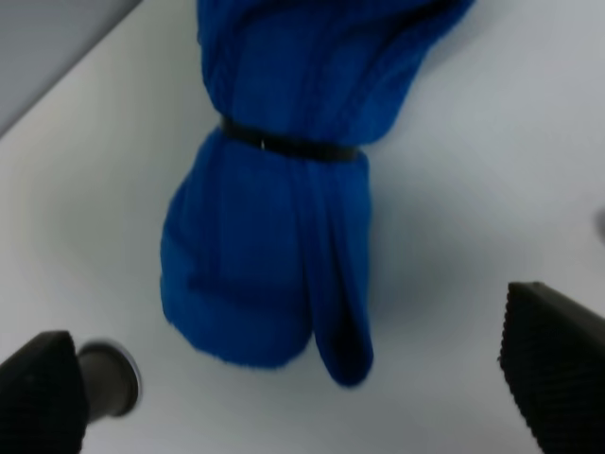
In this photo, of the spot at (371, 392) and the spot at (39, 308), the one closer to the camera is the spot at (371, 392).
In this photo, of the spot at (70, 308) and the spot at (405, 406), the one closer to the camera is the spot at (405, 406).
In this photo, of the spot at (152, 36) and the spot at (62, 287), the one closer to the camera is the spot at (152, 36).
